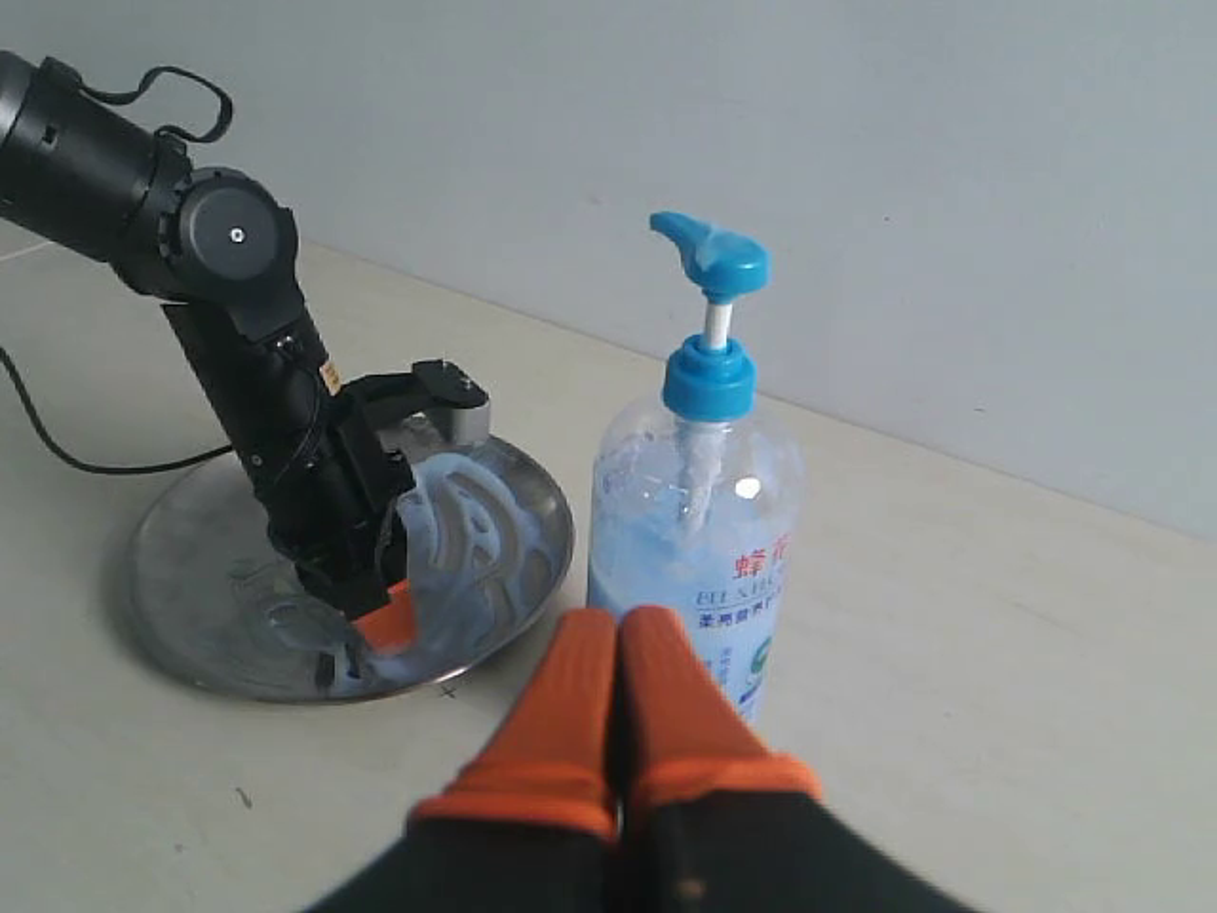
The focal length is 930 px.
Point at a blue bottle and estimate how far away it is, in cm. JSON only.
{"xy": [695, 516], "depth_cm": 37.2}
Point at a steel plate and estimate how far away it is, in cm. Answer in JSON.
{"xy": [212, 573], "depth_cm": 56.4}
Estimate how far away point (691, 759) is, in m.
0.08
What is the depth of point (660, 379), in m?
0.79
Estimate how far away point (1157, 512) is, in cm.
65.0
